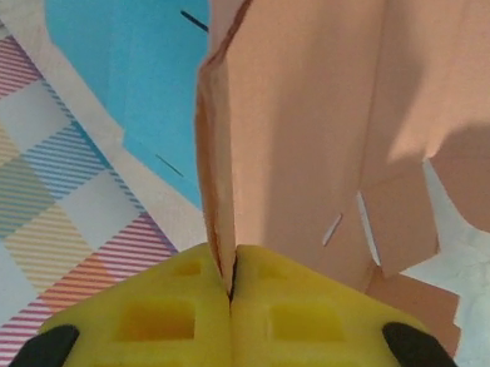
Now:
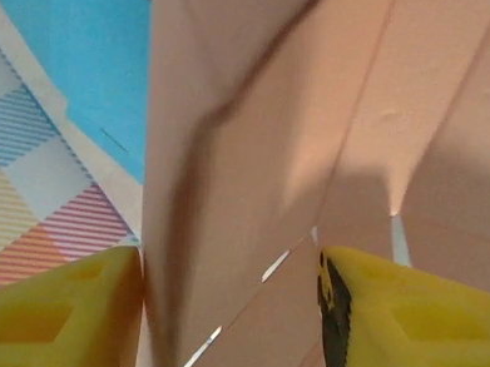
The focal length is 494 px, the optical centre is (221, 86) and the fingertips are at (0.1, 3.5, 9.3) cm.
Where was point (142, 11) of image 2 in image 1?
[199, 43]
